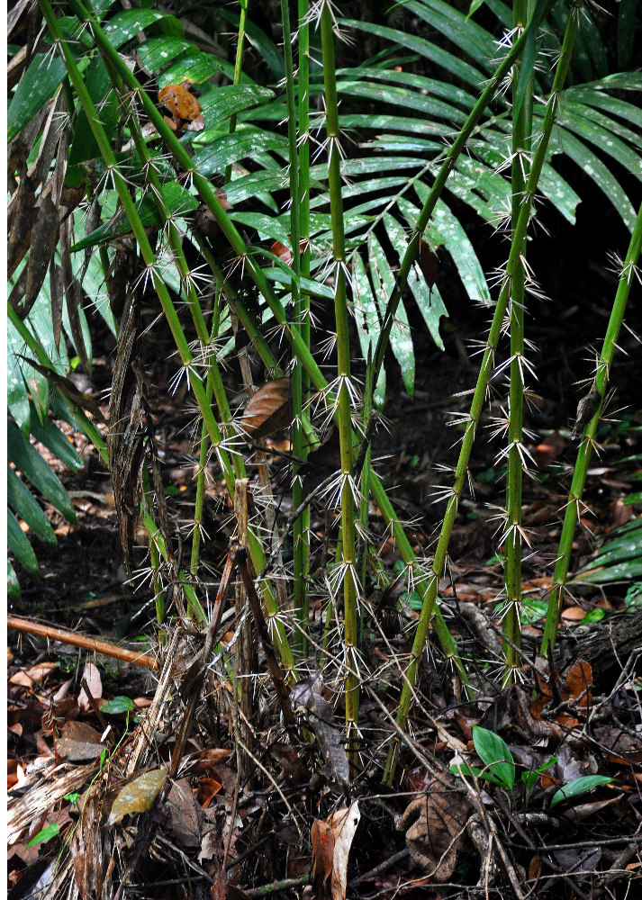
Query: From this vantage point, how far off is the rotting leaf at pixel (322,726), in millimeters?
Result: 1778 millimeters
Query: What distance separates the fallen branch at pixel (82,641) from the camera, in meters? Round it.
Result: 2.25 meters
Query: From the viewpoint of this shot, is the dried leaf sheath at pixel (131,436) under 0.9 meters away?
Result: no
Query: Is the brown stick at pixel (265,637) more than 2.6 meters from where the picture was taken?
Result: no
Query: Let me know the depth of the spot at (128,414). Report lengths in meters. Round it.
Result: 1.90 meters
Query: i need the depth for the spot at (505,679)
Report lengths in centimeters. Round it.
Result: 194 centimeters
